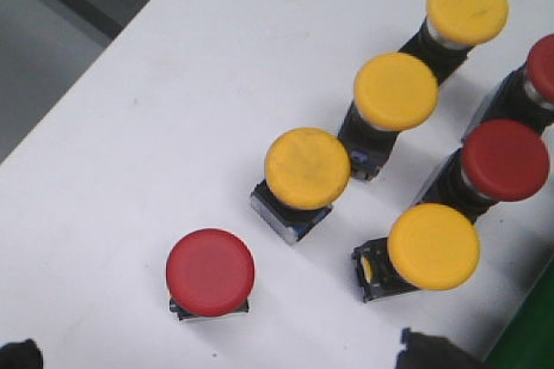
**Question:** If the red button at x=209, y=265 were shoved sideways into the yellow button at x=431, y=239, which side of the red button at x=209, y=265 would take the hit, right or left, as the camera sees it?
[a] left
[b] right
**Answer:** b

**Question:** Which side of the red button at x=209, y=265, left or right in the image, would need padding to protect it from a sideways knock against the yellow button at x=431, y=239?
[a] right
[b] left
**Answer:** a

